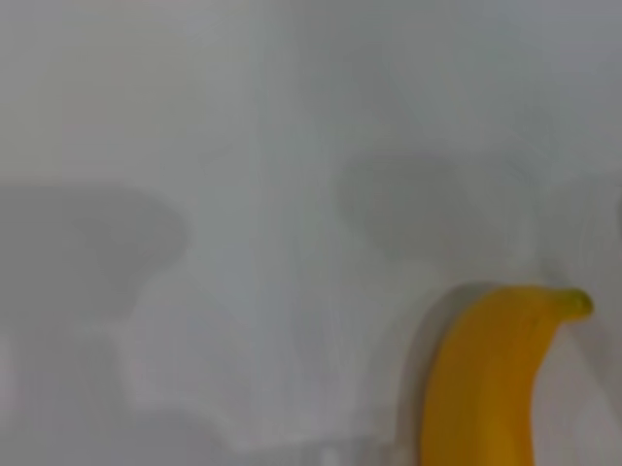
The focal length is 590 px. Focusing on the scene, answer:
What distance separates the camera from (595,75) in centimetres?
33.5

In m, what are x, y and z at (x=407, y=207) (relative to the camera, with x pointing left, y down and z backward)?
(-0.047, -0.013, -0.272)

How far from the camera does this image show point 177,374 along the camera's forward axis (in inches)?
8.42

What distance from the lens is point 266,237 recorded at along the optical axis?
246mm

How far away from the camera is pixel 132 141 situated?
0.794 ft

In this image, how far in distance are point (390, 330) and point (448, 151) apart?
9.6 centimetres

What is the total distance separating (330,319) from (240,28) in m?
0.14

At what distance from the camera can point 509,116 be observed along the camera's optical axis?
307 mm

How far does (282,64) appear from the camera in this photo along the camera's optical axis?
275 millimetres

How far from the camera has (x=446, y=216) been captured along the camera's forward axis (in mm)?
277

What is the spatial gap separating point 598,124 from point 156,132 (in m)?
0.23

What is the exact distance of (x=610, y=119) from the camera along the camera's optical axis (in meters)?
0.33

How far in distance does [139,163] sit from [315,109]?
84 millimetres

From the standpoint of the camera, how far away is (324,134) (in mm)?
270

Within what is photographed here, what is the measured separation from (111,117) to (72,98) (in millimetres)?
16

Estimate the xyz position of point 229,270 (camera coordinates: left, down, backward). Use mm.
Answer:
(30, 14, -236)

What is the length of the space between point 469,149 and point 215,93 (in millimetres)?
126

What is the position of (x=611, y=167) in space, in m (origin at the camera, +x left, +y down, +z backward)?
(-0.164, -0.036, -0.319)
